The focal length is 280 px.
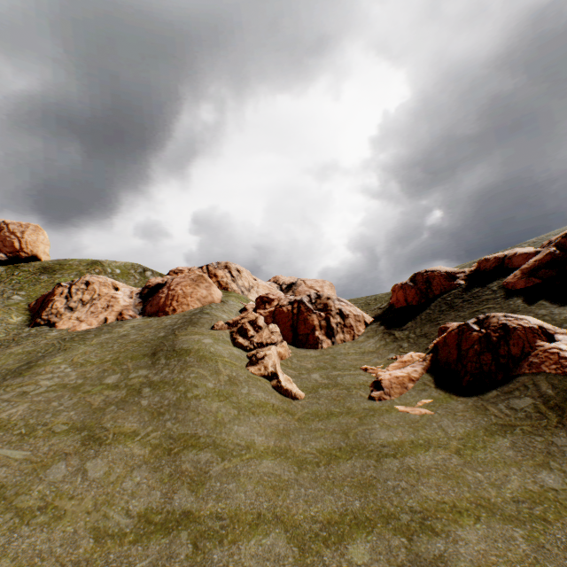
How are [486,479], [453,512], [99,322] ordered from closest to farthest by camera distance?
[453,512], [486,479], [99,322]

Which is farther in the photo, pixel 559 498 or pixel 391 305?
pixel 391 305

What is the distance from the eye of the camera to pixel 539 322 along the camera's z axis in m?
15.2

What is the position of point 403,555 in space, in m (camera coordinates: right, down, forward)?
(3.12, 7.05, 7.36)

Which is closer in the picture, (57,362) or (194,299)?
(57,362)

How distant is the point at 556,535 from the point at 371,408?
25.8 feet

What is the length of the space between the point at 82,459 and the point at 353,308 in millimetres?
24800

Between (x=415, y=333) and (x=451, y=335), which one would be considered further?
(x=415, y=333)

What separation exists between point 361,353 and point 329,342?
380cm

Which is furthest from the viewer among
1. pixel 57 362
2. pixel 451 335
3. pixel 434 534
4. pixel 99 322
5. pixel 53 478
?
pixel 99 322

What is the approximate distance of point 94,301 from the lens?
114ft

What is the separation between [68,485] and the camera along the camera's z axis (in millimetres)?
10133

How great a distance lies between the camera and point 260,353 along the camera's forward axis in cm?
1977

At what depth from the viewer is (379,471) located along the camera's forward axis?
10344 mm

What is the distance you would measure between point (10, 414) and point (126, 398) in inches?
207

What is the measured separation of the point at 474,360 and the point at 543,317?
512 cm

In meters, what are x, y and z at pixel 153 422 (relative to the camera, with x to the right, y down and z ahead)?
(-6.12, 6.54, 13.38)

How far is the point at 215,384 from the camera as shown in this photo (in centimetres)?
1630

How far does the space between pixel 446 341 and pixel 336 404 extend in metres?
8.30

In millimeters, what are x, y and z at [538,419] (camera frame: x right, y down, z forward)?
(10086, 5385, 11227)

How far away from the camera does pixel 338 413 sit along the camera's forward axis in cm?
1473

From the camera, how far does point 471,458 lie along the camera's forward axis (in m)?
10.4

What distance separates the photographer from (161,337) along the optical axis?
22.6m
